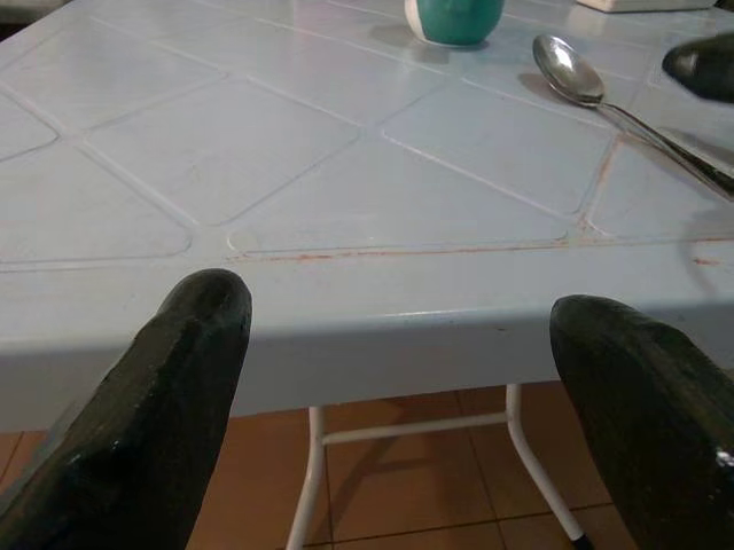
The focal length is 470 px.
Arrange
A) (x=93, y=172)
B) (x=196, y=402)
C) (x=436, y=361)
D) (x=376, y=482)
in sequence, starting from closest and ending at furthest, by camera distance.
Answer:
1. (x=196, y=402)
2. (x=436, y=361)
3. (x=93, y=172)
4. (x=376, y=482)

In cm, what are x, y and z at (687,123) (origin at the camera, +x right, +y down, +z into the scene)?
(18.3, -8.7, 26.9)

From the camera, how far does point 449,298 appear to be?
142 millimetres

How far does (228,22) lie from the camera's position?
0.376 metres

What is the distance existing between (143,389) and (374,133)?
0.615ft

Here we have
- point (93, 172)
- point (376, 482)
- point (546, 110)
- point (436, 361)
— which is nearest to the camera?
point (436, 361)

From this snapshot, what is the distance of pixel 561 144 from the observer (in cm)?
23.0

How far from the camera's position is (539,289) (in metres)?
0.148

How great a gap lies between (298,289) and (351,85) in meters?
0.176

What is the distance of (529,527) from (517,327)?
822 mm

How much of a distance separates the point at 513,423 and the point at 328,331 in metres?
0.779

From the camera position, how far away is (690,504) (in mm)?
61

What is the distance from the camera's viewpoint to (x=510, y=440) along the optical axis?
913 millimetres

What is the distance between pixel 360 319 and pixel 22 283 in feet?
0.325

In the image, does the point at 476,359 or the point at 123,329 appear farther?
the point at 476,359

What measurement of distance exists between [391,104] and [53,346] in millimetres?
198

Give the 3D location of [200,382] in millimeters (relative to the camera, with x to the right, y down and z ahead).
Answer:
(-26, 17, 71)

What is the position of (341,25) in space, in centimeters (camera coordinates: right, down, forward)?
(-2.5, -19.9, 37.3)

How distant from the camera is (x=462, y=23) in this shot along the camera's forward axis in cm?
33.8

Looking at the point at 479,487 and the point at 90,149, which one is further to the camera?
the point at 479,487

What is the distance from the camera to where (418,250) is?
0.521 ft

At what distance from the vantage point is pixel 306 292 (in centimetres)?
14.0

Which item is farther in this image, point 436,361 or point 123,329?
point 436,361
